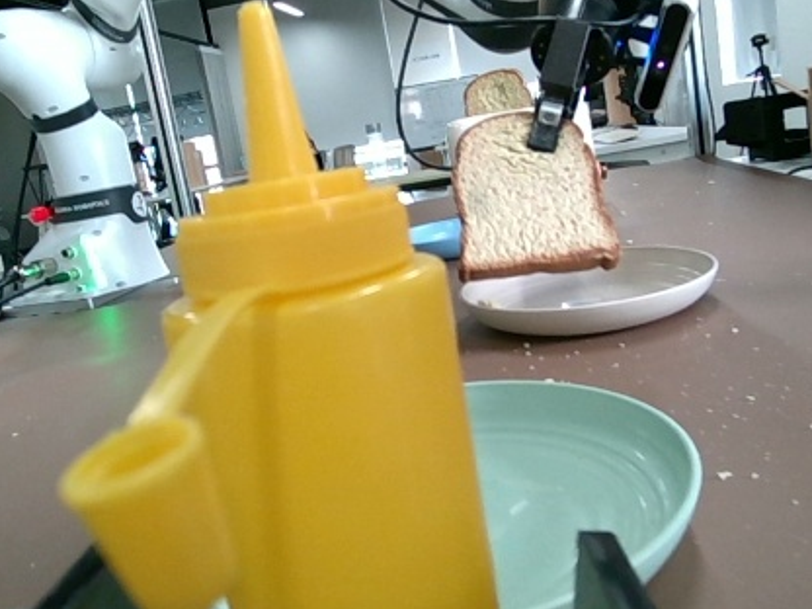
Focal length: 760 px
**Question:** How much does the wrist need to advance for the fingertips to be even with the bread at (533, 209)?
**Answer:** 0.416 meters

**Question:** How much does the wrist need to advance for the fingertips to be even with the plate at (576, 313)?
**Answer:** 0.335 meters

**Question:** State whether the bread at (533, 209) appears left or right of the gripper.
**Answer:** right

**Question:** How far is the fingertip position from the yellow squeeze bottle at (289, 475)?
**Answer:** 0.063 meters

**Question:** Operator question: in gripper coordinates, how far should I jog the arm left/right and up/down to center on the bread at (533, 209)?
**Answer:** 0.101 meters to the right; 0.060 meters up

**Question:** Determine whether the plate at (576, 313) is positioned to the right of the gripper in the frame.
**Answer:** yes

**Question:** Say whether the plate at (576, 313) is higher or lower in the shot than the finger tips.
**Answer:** higher

